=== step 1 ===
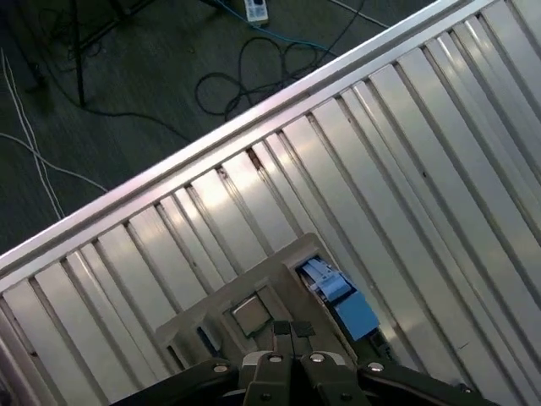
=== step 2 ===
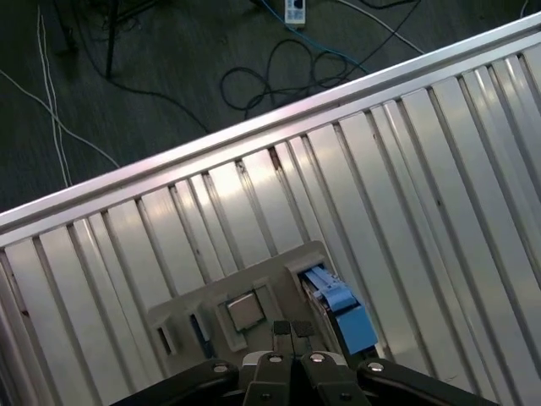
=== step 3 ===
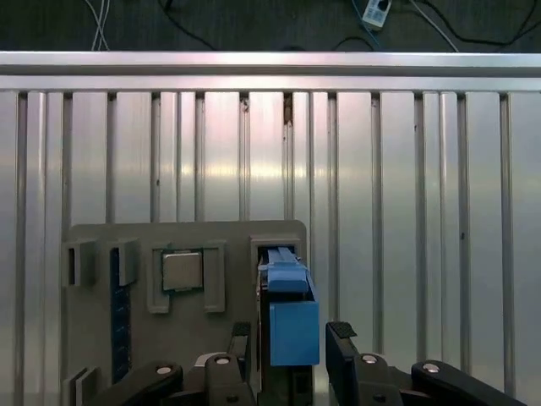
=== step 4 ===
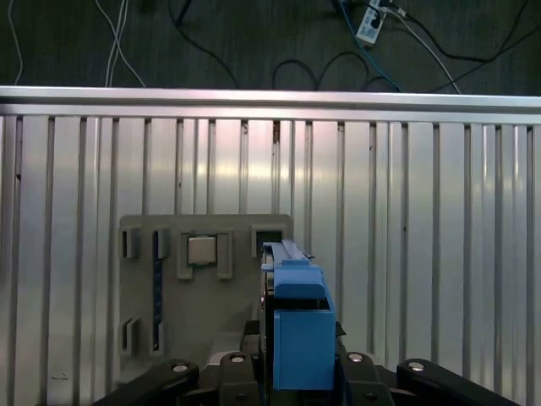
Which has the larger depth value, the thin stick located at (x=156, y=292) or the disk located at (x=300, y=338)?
The thin stick.
